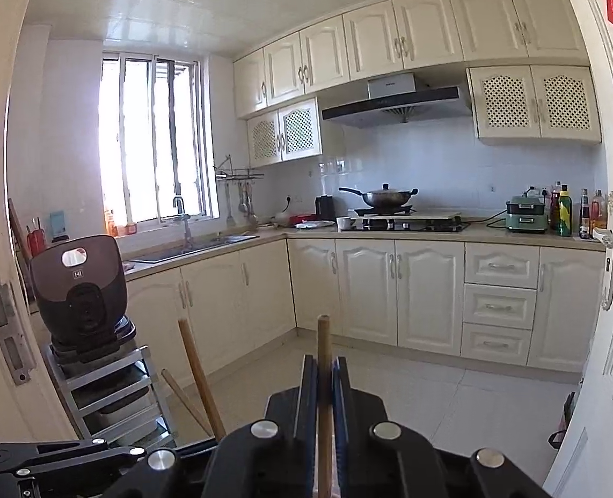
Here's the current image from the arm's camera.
In terms of distance to the camera, which is greater: the spot at pixel <121, 456> or the spot at pixel <187, 121>? Format: JSON
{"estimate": "spot at pixel <187, 121>"}

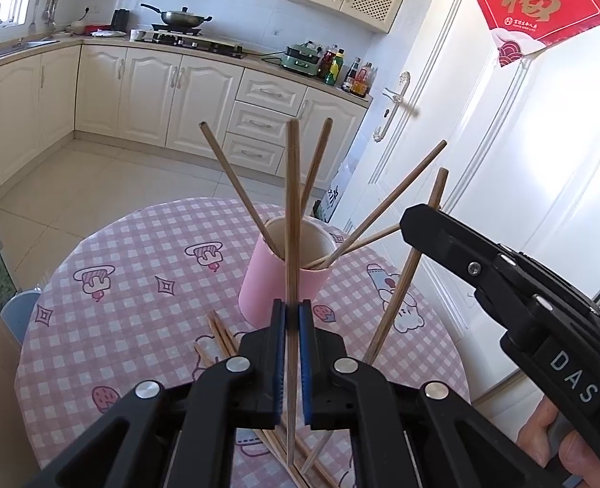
In terms of distance to the camera, which is greater: the pink cup located at <276, 275> or the spot at pixel <359, 96>? Format: JSON
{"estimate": "spot at pixel <359, 96>"}

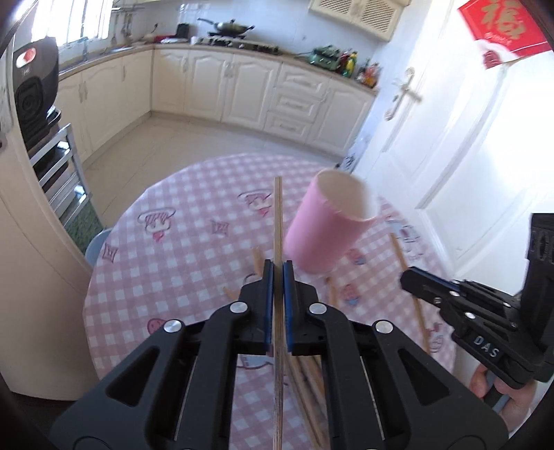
In terms of distance to the camera, which is greater: the table located at <166, 263> or the spot at pixel <343, 168>? Format: JSON
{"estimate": "spot at pixel <343, 168>"}

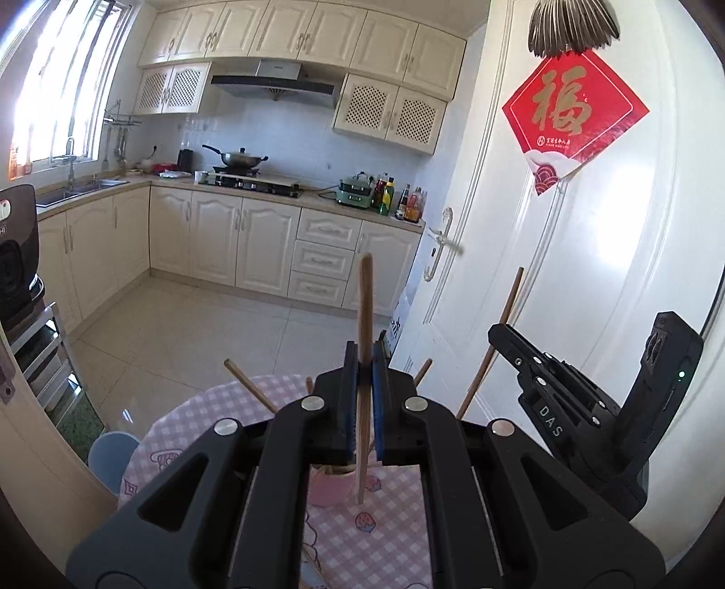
In terms of distance to the camera, which is greater: the white door located at <566, 271> or the pink checked cloth located at <190, 407>? Format: JSON
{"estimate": "white door"}

